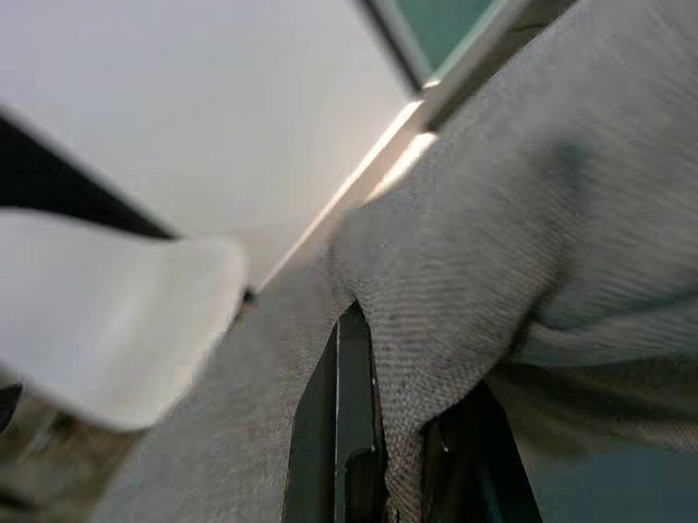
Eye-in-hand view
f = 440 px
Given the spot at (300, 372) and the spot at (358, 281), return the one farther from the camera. The spot at (300, 372)
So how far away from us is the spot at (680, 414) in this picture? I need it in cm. 7.4 cm
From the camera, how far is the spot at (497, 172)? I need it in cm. 6.6 cm
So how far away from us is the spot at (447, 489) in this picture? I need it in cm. 6.4 cm
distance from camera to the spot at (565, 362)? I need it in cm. 7.0 cm
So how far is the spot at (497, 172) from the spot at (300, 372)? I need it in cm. 7.1 cm
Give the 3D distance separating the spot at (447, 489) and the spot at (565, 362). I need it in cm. 2.7 cm
